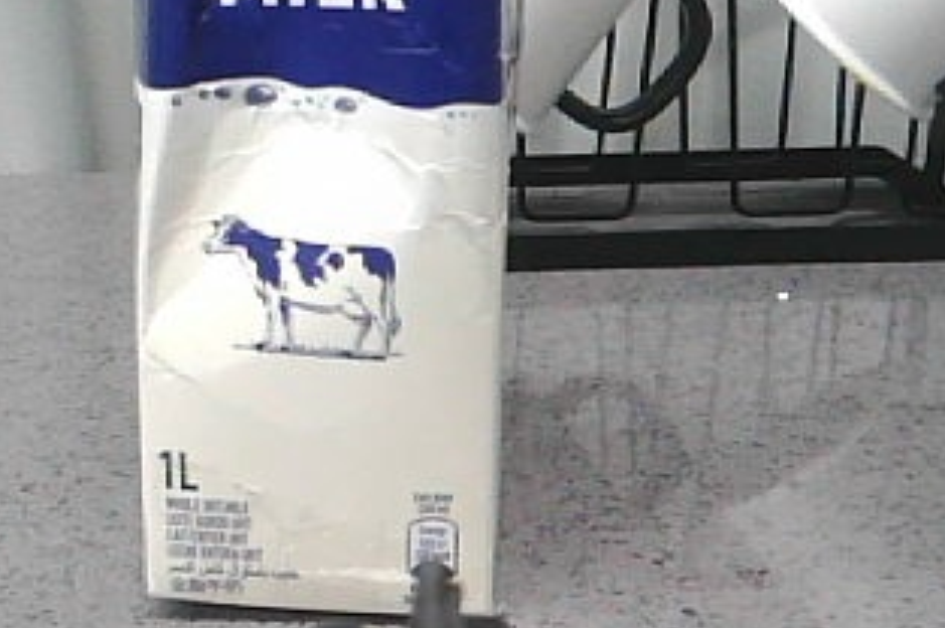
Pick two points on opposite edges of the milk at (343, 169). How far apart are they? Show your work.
Physical size: about 7.1 cm
Opposite edges: (140, 169), (508, 169)
Apparent size = 508 - 140 = 368 px
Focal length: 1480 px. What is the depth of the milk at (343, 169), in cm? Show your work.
Distance from the camera = focal length * physical size / apparent size = 1480 * 7.1 / 368 = 28.6 cm
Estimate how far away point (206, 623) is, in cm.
31.6
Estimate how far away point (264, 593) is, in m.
0.31
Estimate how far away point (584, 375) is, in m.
0.45
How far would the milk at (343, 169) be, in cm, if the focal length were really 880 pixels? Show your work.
Distance from the camera = focal length * physical size / apparent size = 880 * 7.1 / 368 = 17.0 cm
